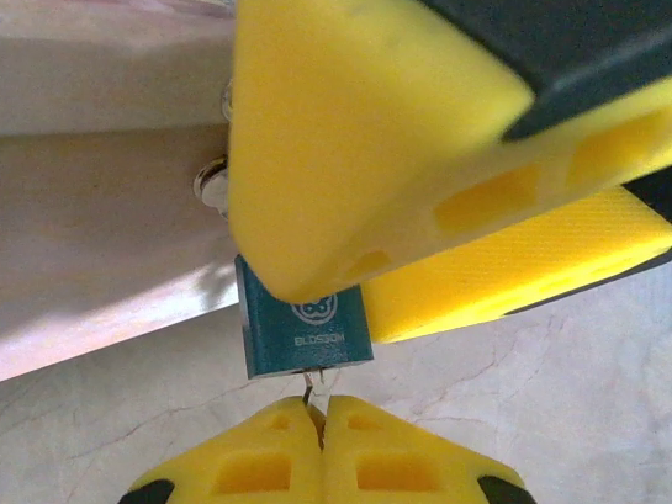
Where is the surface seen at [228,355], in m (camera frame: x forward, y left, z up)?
(0.161, 0.036, -0.034)

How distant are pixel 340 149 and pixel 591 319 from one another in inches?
10.20

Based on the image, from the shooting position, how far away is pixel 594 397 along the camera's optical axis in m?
0.224

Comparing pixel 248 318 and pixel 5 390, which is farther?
pixel 5 390

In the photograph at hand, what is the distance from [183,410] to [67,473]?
0.033 m

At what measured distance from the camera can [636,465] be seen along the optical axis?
0.210 m

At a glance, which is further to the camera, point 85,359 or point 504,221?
point 85,359

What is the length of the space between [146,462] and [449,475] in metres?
0.099

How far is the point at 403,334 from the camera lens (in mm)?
100

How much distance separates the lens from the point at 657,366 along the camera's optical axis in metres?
0.259

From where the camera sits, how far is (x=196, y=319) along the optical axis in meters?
0.164

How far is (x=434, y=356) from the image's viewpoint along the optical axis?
0.651 ft

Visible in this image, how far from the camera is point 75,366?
0.453 ft

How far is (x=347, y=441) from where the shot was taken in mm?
74

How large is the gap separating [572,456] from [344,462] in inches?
6.63

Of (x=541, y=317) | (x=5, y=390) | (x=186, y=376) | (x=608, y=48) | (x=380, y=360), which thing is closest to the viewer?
(x=608, y=48)

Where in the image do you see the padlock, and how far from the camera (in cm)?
(306, 332), 8.6 cm

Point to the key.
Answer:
(312, 388)

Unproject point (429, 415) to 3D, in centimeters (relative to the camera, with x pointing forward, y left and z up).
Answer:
(18.0, -3.4, -6.0)
